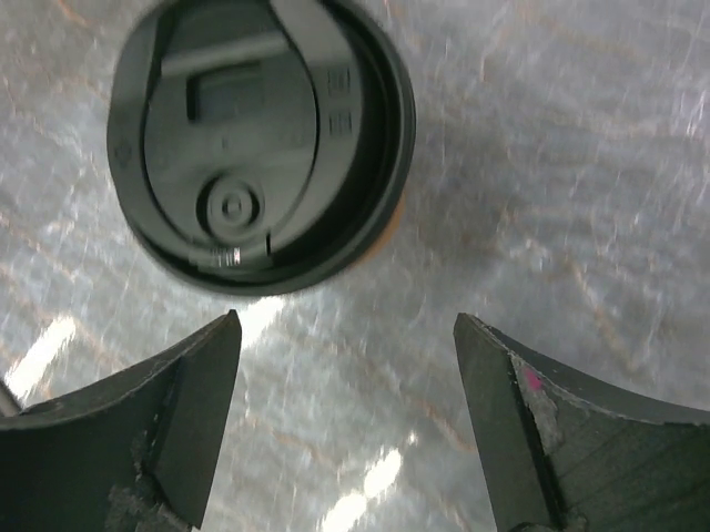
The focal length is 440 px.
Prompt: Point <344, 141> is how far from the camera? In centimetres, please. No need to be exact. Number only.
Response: 10

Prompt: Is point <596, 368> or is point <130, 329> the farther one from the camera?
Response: point <130, 329>

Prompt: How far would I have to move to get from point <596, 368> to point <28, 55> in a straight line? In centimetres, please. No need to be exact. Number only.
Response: 35

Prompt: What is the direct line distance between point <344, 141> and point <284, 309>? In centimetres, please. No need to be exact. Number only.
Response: 13

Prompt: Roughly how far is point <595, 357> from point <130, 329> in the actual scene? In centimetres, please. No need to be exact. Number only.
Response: 23

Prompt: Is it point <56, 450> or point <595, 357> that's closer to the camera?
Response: point <56, 450>

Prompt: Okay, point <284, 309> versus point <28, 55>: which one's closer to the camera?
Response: point <284, 309>

